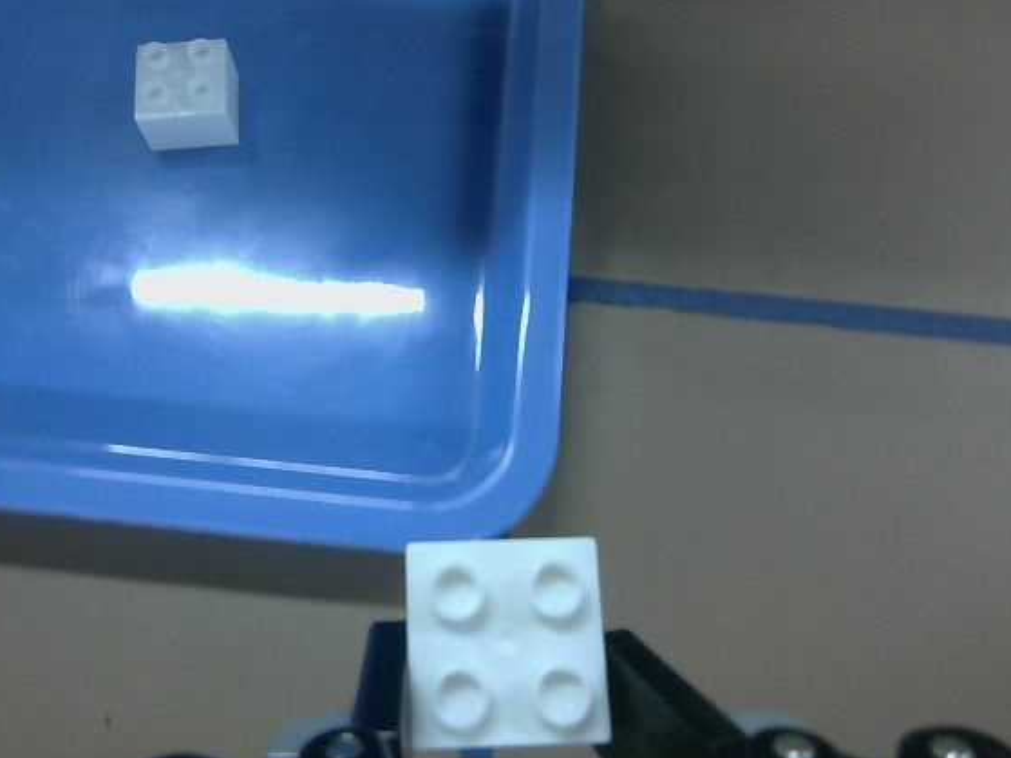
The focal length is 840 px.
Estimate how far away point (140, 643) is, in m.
0.255
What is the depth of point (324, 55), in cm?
32.1
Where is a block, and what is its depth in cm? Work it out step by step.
Position in the image: (503, 614)
Edges: (502, 541), (510, 746)
Size in pixels = √((510 - 502)² + (746 - 541)²) = 205 px
Actual size ≈ 3.1 cm
Distance = focal length × actual size / size in pixels = 840 × 3.1 / 205 = 12.7 cm
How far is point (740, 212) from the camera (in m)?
0.299
